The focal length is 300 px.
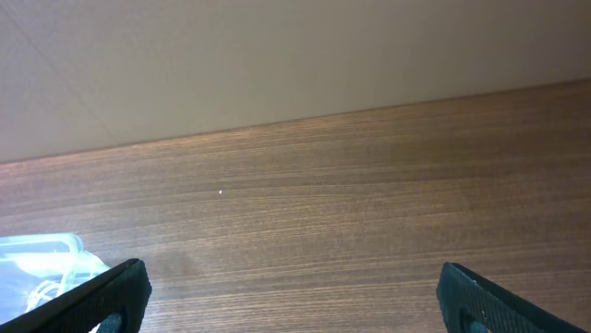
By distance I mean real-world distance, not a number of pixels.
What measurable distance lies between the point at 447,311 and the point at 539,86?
0.523 metres

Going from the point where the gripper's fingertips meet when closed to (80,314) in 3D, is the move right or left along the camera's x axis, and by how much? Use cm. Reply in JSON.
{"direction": "left", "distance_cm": 4.7}

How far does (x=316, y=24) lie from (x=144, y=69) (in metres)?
0.208

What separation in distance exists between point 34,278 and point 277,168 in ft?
1.007

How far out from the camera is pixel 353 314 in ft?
0.992

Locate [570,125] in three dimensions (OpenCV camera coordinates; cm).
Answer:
(38.6, -5.6, 41.3)

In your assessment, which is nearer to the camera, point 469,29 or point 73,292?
point 73,292

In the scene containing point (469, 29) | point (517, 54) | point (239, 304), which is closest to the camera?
point (239, 304)

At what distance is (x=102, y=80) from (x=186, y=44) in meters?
0.118

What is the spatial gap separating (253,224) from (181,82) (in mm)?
198

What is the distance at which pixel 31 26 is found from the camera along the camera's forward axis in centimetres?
29.8

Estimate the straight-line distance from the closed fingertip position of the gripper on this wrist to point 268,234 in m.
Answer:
0.268

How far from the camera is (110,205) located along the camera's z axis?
1.298ft

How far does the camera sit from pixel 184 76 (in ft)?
1.209

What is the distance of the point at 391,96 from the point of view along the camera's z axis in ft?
1.439

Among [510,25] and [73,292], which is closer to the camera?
[73,292]

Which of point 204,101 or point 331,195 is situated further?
point 204,101

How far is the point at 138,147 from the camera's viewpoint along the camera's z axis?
44.8cm

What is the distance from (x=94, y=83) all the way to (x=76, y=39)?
6.1cm

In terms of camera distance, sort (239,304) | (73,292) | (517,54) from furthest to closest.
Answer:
(517,54)
(239,304)
(73,292)

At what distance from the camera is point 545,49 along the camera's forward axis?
398mm

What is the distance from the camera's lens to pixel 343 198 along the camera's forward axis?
377 mm

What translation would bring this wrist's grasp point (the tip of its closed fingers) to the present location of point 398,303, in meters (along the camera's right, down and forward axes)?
(0.108, 0.107, 0.210)

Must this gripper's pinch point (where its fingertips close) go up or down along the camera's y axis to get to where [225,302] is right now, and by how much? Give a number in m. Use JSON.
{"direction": "down", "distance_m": 0.112}

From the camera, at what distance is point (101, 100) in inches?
15.11

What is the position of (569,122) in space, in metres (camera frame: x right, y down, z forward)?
(0.387, -0.060, 0.416)

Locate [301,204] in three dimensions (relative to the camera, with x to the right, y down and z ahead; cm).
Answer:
(1.1, 4.9, 37.6)
